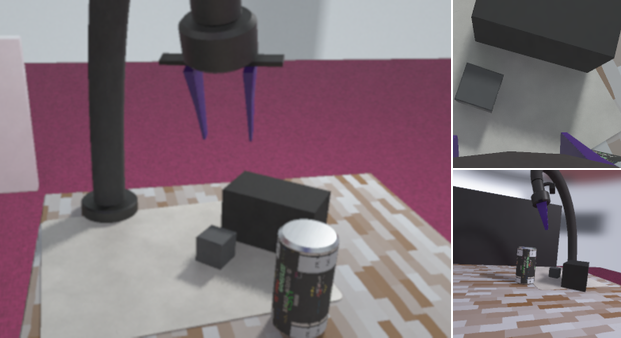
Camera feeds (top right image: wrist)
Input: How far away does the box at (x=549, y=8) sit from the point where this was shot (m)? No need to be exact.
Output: 0.29 meters.
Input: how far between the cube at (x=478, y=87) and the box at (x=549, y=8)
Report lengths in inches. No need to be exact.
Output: 4 inches.
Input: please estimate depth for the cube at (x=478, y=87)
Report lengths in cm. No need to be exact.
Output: 31 centimeters.
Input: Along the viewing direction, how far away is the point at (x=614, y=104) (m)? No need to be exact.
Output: 0.37 meters.
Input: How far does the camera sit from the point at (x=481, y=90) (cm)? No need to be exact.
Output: 31 centimeters.
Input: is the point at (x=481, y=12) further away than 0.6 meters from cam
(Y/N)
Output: N.
